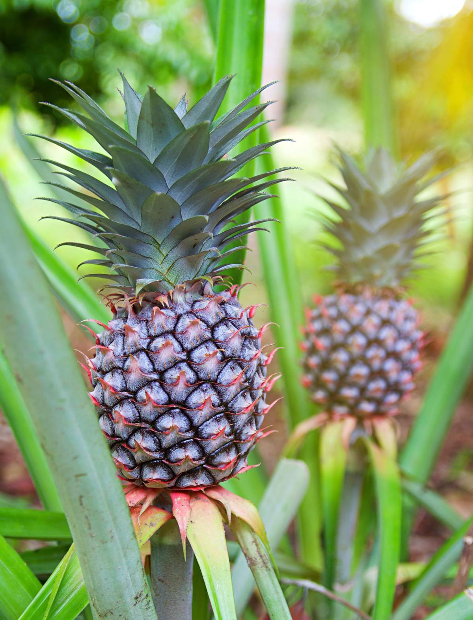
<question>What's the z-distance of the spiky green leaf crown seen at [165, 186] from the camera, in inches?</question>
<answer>16.7 in</answer>
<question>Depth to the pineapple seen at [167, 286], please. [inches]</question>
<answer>17.0 in</answer>
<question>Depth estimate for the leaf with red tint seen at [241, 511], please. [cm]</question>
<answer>42.8 cm</answer>
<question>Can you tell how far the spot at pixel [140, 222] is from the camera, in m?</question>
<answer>0.427 m</answer>
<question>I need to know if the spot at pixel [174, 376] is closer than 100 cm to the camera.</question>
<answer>yes</answer>
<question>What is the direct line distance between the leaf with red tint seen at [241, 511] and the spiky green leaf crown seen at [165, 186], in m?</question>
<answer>0.216 m</answer>
